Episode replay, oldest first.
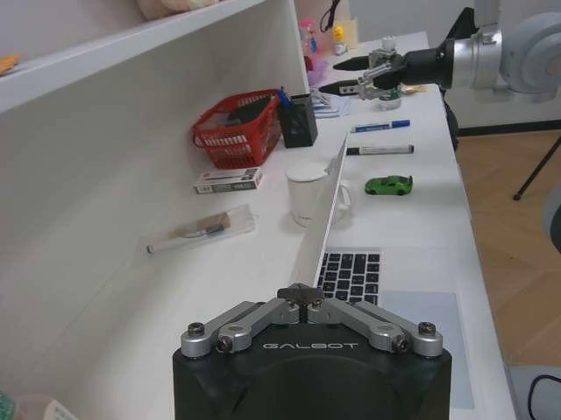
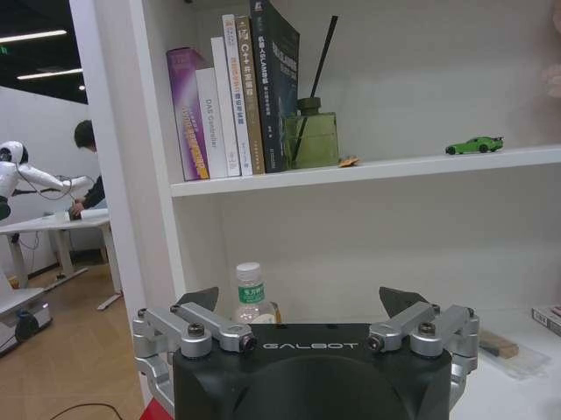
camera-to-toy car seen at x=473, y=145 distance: 52.8 cm
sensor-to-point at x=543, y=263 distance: 70.2 cm
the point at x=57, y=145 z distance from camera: 418.2 cm
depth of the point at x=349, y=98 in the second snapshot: 68.1 cm
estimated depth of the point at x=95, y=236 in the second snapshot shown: 417.2 cm
